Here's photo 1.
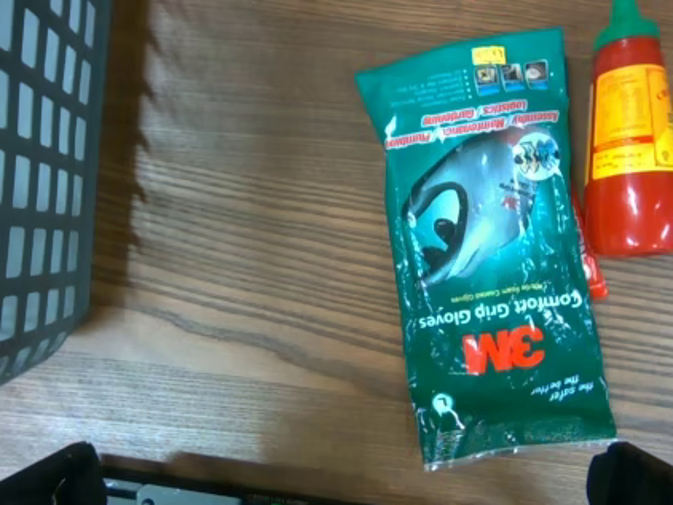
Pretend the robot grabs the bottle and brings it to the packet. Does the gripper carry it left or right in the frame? left
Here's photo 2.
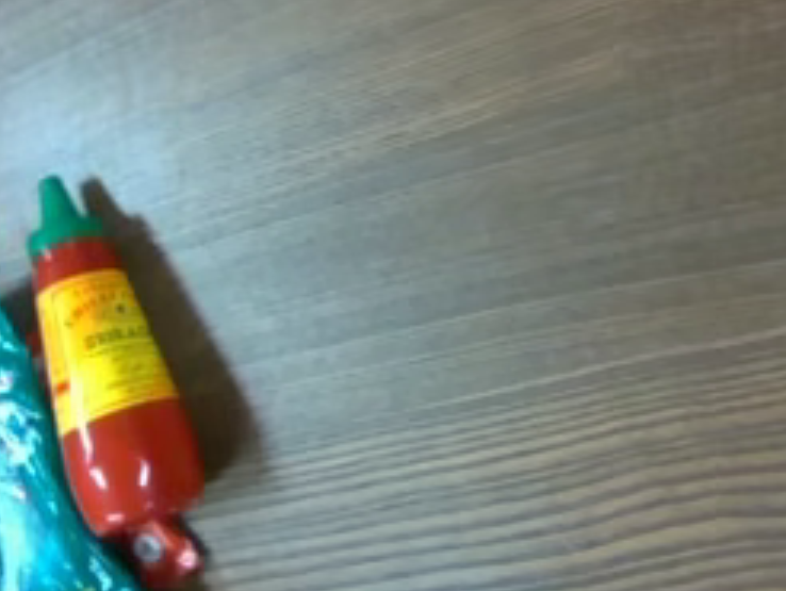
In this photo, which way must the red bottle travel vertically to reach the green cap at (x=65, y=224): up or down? up
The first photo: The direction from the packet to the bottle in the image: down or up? down
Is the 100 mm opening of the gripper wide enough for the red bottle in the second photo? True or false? true
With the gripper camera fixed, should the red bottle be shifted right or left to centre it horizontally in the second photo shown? right
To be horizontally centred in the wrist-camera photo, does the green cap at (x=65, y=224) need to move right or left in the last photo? right
